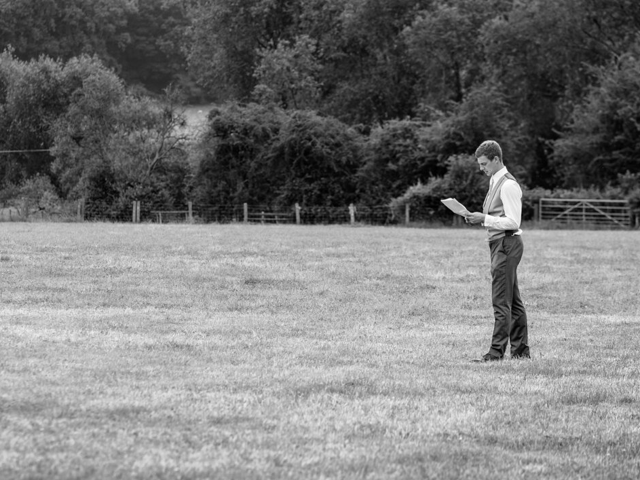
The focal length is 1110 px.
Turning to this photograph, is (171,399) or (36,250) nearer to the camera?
(171,399)

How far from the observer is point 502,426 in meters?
9.47

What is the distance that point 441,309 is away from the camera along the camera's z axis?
20.9 metres

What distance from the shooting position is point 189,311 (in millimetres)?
19139

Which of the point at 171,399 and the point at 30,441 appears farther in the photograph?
the point at 171,399

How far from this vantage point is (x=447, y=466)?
7.97 m

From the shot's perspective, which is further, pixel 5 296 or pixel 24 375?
pixel 5 296

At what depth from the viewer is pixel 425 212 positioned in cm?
6983

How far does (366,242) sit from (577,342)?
25.0 m

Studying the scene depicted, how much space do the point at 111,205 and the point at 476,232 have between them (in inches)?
1130

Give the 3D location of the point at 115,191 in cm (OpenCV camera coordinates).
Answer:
(-1432, -337, 7703)

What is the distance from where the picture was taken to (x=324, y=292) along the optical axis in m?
23.5

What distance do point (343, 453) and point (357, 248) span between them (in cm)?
2907

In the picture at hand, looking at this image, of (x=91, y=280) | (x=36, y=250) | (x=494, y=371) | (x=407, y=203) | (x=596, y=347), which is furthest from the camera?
(x=407, y=203)

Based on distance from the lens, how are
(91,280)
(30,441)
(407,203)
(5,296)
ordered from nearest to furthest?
(30,441)
(5,296)
(91,280)
(407,203)

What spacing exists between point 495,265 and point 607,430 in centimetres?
434

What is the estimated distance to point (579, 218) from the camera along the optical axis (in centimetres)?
6886

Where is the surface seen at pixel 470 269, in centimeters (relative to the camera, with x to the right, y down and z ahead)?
(398, 77, 2956)

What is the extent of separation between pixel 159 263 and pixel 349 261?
5861 mm

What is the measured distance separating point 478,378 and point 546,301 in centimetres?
1122

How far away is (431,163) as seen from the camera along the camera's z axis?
76.8m

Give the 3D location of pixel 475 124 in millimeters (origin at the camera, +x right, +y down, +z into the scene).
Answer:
(10588, -7877, 76052)

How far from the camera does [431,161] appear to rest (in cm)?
7664
